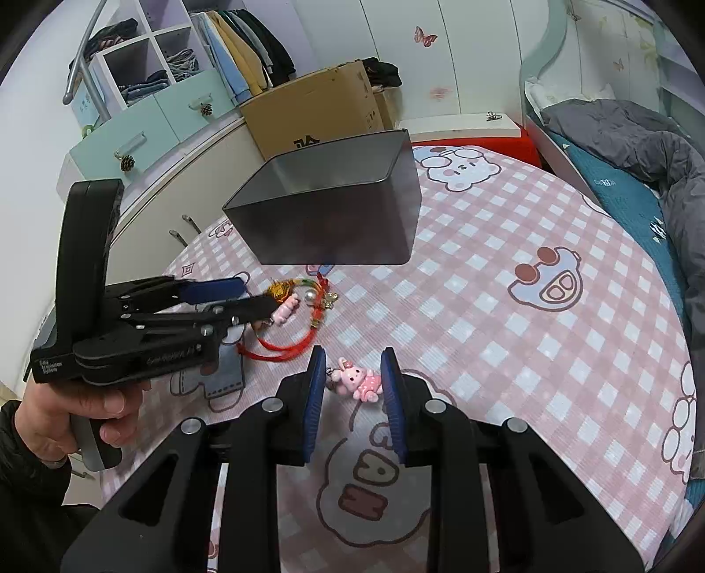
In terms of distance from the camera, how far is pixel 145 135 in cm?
58.2

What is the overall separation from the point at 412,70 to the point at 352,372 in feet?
5.162

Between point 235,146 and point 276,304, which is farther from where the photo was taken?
point 235,146

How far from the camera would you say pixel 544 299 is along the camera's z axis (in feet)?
0.447

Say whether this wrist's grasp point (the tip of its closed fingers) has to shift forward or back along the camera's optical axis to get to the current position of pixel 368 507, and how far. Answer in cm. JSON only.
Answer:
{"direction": "back", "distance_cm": 3.1}

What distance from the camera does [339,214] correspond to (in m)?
0.171

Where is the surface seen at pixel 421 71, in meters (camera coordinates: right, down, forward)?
(0.372, -1.161, 1.080)

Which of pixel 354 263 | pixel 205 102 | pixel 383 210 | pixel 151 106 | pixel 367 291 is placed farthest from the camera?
pixel 205 102

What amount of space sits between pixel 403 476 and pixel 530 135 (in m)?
1.590

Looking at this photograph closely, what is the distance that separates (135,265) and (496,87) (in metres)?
1.761

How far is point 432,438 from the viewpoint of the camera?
0.064 metres

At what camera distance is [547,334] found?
0.404 feet

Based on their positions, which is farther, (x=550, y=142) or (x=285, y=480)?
(x=550, y=142)

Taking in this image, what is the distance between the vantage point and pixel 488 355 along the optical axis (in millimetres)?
129

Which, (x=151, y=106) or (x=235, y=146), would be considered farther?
(x=235, y=146)

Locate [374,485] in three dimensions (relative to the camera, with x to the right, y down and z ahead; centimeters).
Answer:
(1.1, 9.4, 10.5)

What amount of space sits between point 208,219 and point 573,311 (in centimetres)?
93.4

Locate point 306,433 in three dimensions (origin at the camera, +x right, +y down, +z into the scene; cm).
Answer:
(-1.3, 4.1, 6.7)

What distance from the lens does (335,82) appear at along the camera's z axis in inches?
27.32

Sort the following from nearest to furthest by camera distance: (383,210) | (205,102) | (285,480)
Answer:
1. (285,480)
2. (383,210)
3. (205,102)

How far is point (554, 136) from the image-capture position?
0.793m

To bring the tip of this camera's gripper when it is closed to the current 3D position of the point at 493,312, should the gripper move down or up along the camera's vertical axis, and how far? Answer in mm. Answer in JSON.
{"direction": "up", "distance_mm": 22}

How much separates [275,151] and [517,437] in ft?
3.693

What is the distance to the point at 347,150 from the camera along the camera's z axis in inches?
8.83

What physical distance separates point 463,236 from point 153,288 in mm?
240

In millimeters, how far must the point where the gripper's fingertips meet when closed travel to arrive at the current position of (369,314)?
49

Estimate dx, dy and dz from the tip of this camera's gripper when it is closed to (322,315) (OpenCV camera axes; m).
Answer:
(-0.021, -0.018, 0.054)
